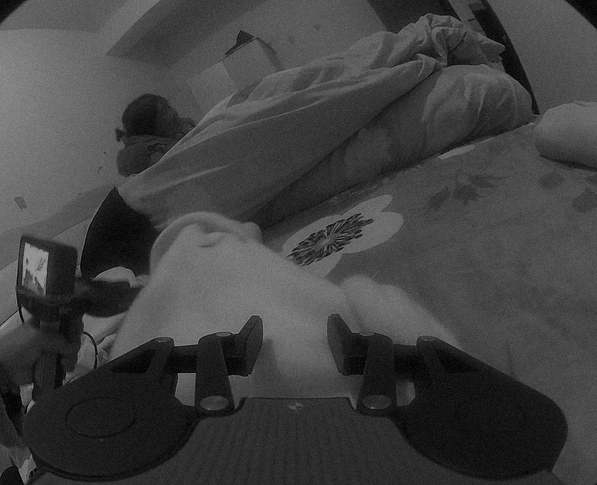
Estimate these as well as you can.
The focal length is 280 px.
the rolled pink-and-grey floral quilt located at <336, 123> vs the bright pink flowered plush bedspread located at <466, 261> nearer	The bright pink flowered plush bedspread.
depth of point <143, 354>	76 mm.
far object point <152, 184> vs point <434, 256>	Point <152, 184>.
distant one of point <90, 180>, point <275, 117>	Point <90, 180>.
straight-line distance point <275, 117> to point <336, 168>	177 mm.
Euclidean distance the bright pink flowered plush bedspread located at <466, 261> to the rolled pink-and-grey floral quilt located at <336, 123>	390 mm.
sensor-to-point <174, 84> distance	2299 mm.
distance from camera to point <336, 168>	557 mm.
